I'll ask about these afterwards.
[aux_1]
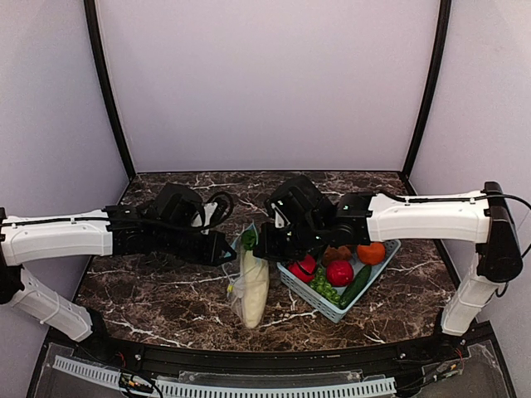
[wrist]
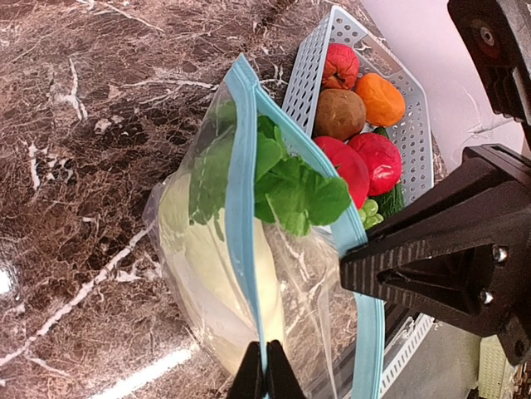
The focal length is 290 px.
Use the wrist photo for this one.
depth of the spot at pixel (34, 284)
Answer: Close to 166mm.
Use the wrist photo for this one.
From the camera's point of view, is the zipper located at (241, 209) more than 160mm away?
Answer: no
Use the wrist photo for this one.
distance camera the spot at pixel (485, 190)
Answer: It's roughly 83mm from the lens.
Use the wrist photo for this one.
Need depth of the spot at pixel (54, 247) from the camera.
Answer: The camera is 181mm from the spot at pixel (54, 247).
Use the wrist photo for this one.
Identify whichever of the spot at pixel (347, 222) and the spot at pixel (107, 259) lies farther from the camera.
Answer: It's the spot at pixel (107, 259).
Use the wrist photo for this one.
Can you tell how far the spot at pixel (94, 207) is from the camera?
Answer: Roughly 204mm.
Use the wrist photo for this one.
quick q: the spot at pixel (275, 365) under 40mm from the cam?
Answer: no
